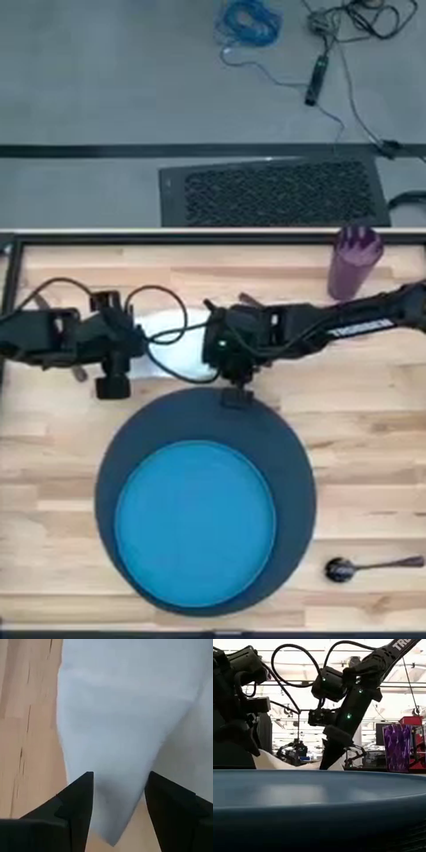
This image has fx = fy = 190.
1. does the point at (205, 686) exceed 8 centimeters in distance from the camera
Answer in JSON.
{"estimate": true}
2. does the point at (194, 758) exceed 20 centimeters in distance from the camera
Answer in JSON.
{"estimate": false}
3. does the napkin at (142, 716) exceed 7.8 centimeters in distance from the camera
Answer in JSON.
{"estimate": true}
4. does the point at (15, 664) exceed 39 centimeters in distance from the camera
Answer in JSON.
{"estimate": false}
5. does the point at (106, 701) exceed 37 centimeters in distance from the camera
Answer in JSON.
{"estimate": false}
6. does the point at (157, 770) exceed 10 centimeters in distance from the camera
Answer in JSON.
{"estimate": true}
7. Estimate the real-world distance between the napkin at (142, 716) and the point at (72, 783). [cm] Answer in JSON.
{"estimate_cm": 9.2}
